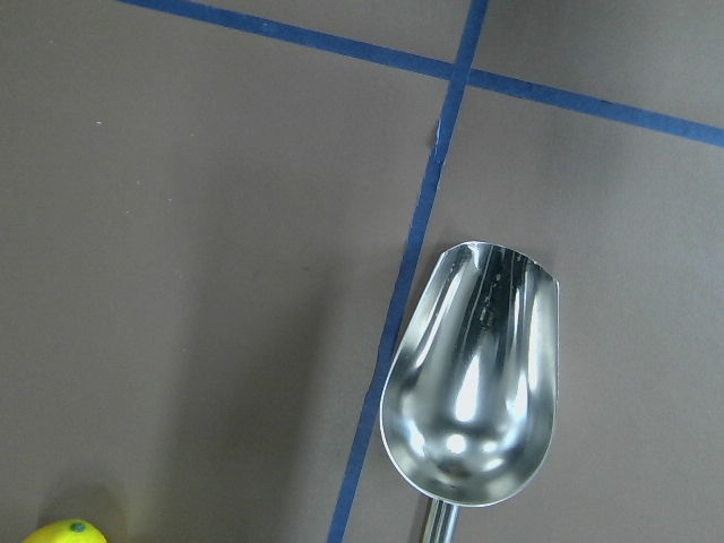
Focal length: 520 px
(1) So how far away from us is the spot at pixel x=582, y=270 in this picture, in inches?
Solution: Around 12.6 in.
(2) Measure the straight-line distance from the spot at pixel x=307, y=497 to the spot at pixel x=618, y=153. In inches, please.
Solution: My estimate is 11.5 in.
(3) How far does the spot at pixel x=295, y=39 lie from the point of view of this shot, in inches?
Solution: Roughly 12.6 in.
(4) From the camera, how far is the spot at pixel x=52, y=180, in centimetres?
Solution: I'd estimate 33.7 cm.
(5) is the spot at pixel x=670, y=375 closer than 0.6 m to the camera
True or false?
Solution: True
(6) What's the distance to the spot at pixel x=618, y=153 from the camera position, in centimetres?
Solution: 31.2 cm or so.
